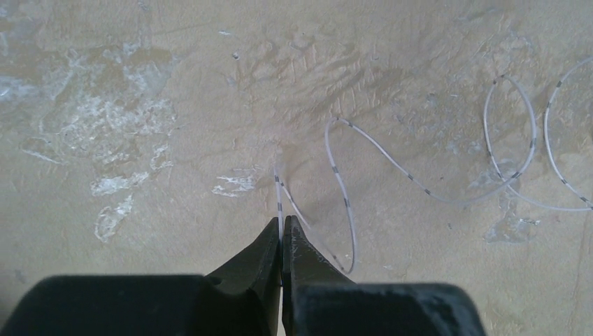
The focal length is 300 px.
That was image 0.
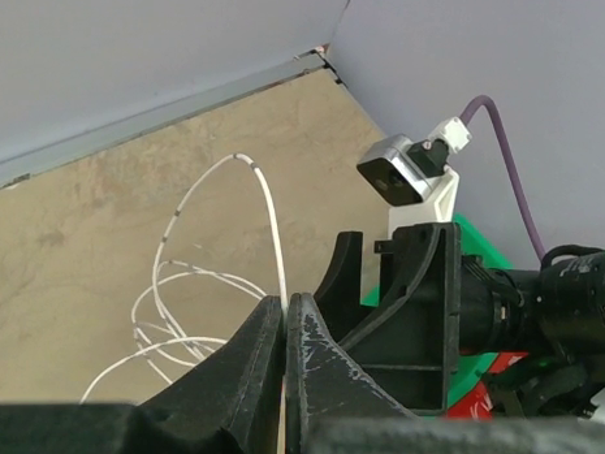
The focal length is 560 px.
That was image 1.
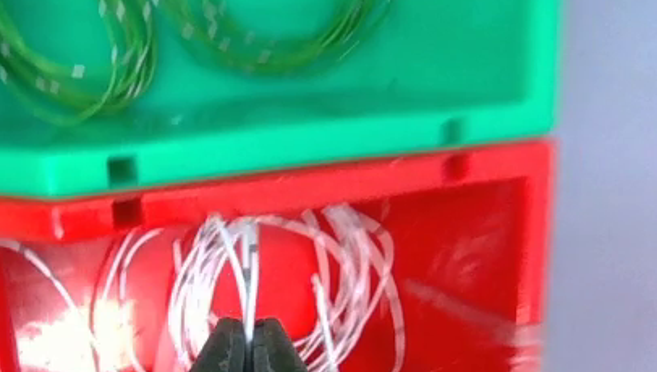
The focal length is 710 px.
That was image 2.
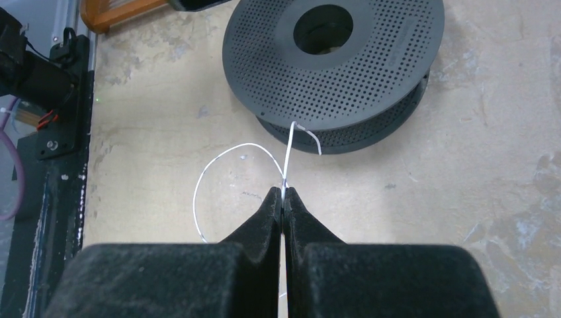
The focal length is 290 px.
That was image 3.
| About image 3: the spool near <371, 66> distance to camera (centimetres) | 23 |
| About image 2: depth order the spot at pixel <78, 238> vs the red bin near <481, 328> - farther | red bin near <481, 328> |
